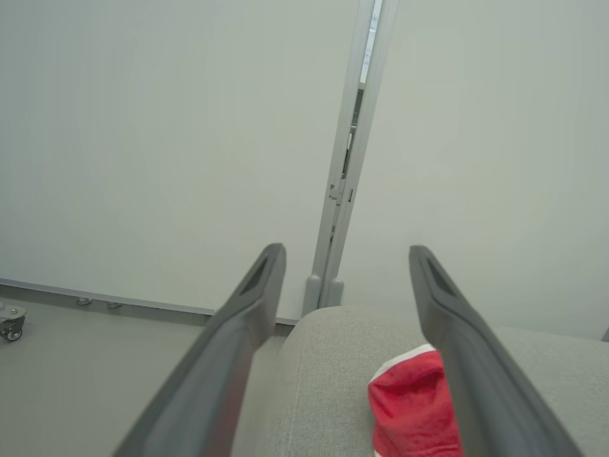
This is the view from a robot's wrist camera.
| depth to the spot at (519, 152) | 29.3 inches |
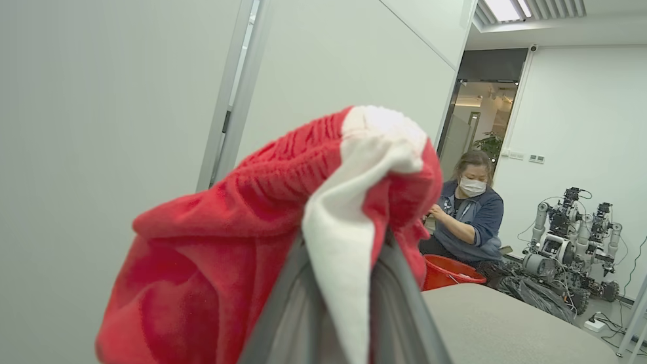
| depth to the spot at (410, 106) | 50.8 inches |
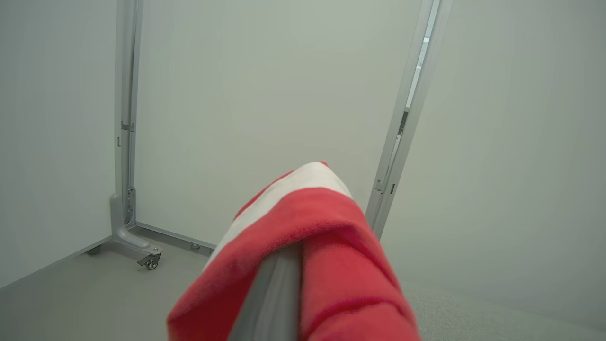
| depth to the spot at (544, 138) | 26.5 inches |
